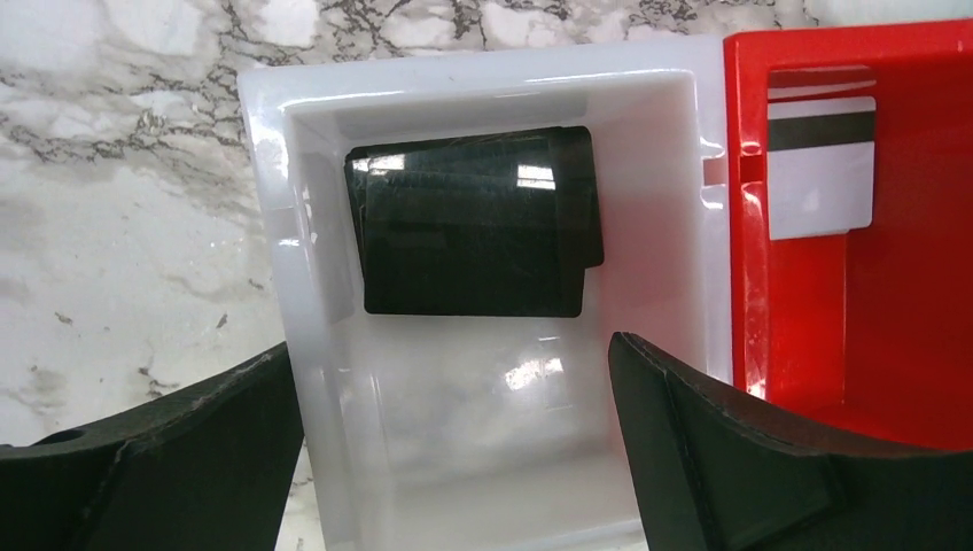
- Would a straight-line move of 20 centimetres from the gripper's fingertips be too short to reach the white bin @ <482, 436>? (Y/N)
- N
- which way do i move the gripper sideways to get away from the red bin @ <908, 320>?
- left
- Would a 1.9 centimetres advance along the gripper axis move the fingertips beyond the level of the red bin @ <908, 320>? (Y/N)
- N
